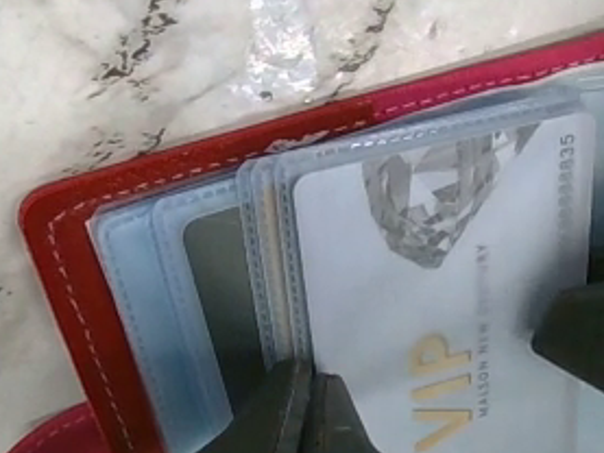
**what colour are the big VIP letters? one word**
Gold

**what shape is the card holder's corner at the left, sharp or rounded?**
Rounded corner

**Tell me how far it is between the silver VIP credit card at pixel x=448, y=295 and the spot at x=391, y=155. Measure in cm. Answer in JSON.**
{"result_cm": 2.9}

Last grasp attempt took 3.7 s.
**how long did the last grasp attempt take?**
The last grasp attempt took 3.7 s.

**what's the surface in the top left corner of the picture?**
Marble-patterned surface

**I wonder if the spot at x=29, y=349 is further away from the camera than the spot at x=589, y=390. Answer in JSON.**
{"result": false}

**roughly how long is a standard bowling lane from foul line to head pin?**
It's about 18.3 metres, or 60 feet.

